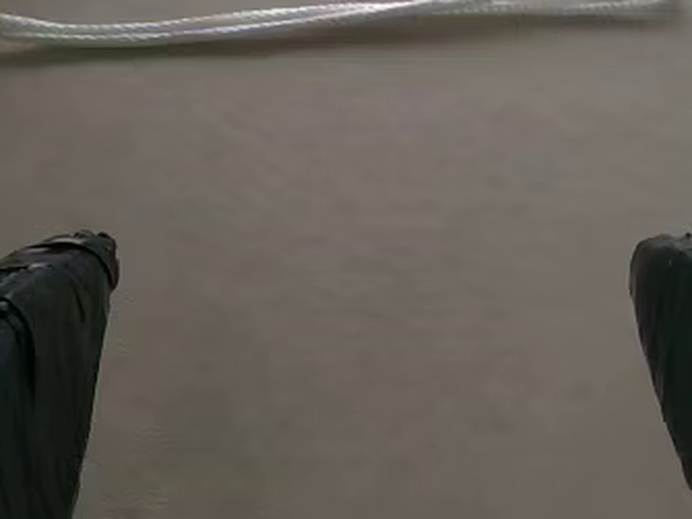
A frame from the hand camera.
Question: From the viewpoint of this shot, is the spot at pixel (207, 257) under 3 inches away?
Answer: no

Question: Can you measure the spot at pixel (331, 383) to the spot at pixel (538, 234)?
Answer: 2.2 inches

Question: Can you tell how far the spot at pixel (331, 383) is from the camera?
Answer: 5.5 inches

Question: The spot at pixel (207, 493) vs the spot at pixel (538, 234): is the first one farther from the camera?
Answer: no

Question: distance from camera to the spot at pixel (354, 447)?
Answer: 5.3 inches

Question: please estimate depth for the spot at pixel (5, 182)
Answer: 6.0 inches

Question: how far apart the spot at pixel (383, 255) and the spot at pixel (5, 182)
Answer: 2.9 inches

